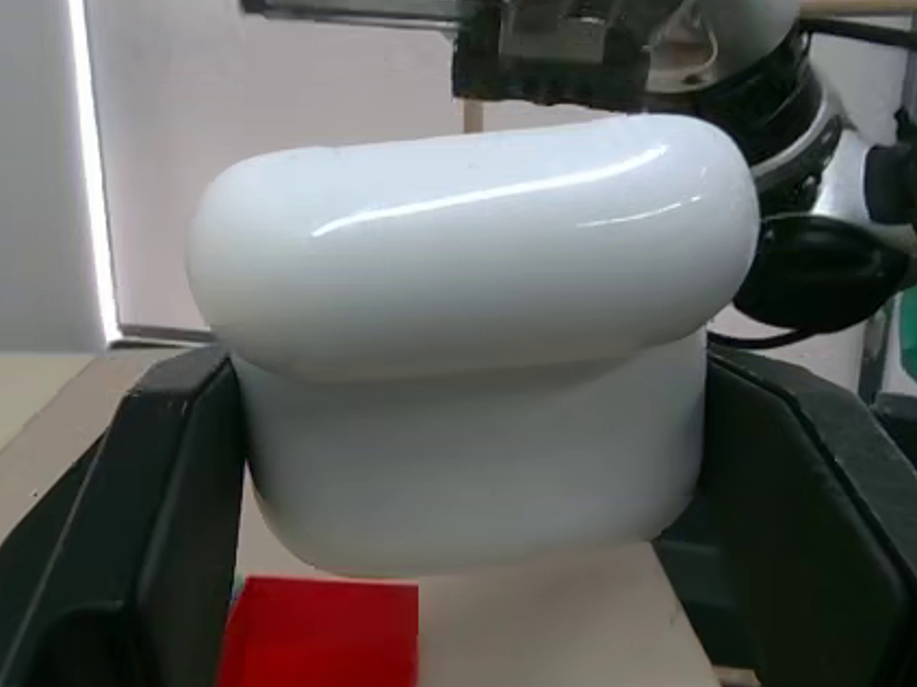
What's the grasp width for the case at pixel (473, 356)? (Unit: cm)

The breadth of the case at pixel (473, 356) is about 4.7 centimeters.

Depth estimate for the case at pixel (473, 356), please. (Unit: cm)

The z-distance from the camera to the case at pixel (473, 356) is 7.8 centimeters.

